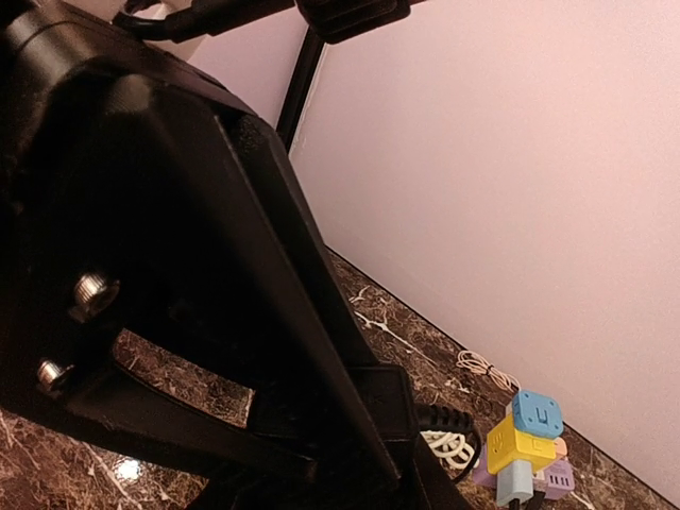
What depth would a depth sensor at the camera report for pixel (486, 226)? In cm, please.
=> approx. 54.4 cm
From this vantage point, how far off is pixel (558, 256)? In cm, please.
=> approx. 48.2 cm
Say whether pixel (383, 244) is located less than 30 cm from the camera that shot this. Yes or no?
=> no
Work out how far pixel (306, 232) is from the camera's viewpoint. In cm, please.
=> approx. 8.2 cm
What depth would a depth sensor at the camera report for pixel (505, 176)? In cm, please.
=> approx. 50.7 cm
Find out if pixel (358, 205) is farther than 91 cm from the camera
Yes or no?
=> no
